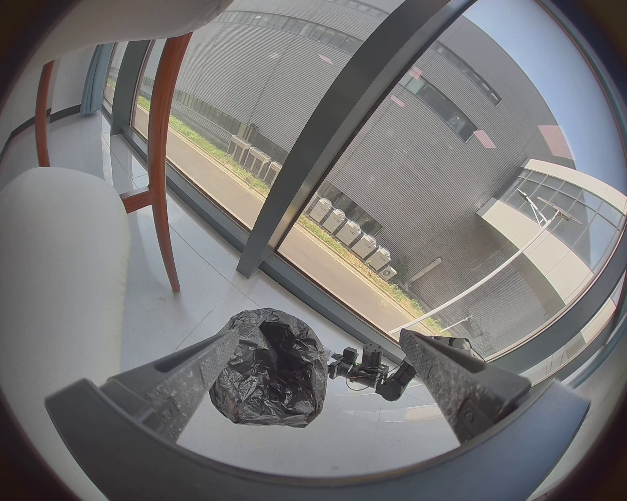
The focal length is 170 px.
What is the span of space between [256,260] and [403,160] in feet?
1.80

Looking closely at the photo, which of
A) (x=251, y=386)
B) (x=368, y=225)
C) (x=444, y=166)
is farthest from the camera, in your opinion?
(x=368, y=225)

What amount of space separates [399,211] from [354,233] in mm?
165

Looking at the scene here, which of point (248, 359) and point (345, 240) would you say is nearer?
point (248, 359)

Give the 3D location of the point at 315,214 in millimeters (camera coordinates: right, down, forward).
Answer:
(9, -126, 577)

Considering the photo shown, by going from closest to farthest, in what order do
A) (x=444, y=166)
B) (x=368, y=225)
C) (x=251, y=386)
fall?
(x=251, y=386) < (x=444, y=166) < (x=368, y=225)

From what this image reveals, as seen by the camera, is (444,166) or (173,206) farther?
(173,206)

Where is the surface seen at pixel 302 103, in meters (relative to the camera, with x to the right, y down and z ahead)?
(-0.030, -0.428, 0.398)

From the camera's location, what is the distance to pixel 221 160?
1.903ft

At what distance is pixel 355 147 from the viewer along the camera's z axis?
0.43 metres

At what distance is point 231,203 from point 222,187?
81 mm

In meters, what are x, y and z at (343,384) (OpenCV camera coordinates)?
(0.116, 0.521, 0.549)

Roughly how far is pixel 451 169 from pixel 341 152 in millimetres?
320

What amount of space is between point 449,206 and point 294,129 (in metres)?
0.52

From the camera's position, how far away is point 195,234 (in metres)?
0.60

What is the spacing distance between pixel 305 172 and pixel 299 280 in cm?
45.3

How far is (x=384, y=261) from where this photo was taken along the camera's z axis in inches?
23.08

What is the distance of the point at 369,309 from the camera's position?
72.5cm

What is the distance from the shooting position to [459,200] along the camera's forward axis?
1.307ft

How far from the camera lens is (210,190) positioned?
666mm

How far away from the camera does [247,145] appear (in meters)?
0.52

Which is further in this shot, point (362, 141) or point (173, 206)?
point (173, 206)

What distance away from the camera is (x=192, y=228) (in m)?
0.61
